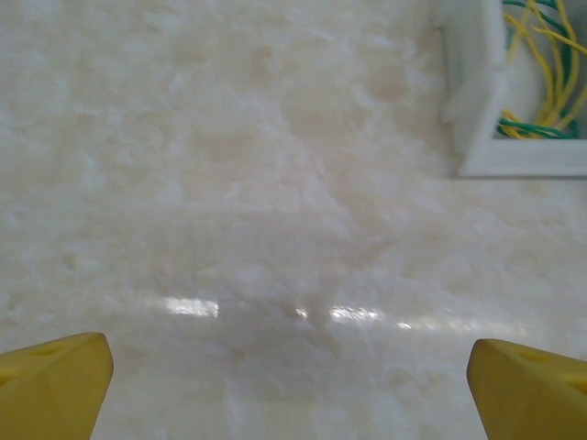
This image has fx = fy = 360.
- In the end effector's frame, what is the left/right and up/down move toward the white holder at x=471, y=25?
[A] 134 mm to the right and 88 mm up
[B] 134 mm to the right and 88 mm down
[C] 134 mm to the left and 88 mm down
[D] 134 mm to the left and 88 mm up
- [A] 134 mm to the right and 88 mm up
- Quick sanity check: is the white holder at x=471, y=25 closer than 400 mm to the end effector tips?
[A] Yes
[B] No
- [A] Yes
